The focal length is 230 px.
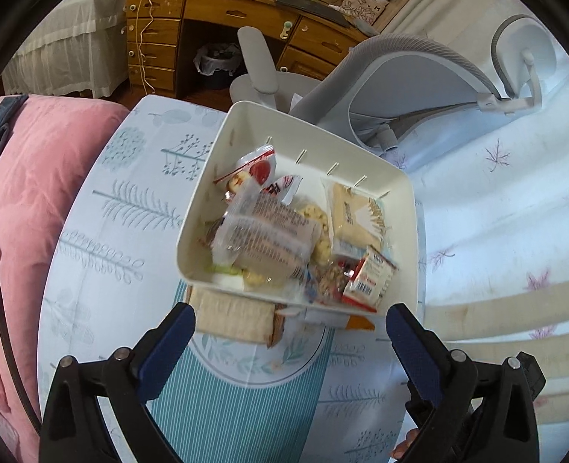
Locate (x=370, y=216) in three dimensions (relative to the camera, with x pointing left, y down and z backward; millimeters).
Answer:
(-141, -25, -362)

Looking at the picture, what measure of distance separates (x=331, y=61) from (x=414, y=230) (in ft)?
2.848

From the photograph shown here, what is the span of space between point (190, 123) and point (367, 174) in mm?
328

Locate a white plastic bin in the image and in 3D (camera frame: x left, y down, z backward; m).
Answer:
(410, 215), at (-0.212, -0.029, -0.349)

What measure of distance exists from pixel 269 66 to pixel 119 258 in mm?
475

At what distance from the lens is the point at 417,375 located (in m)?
0.065

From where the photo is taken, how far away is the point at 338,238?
0.316 m

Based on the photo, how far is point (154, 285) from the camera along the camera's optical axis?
0.858ft

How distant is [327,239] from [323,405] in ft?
0.862

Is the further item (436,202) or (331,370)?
(436,202)

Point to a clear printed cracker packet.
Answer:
(267,237)

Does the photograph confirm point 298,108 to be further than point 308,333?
Yes

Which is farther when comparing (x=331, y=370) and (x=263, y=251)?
(x=331, y=370)

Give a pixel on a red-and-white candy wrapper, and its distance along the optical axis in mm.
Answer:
(258, 168), 293 mm

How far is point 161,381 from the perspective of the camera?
2.61 inches

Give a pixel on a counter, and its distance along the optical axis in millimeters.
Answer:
(113, 226), 261 millimeters

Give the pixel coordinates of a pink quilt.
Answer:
(30, 181)

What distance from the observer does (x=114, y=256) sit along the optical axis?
25.1 centimetres

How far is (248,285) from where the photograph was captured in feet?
0.919

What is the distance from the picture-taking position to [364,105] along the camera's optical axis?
448mm

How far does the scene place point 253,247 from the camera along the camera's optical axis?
23.3 centimetres

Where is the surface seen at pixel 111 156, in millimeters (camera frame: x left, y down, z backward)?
(280, -125, -284)

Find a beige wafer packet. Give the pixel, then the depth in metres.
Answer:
[233,318], 0.272 metres
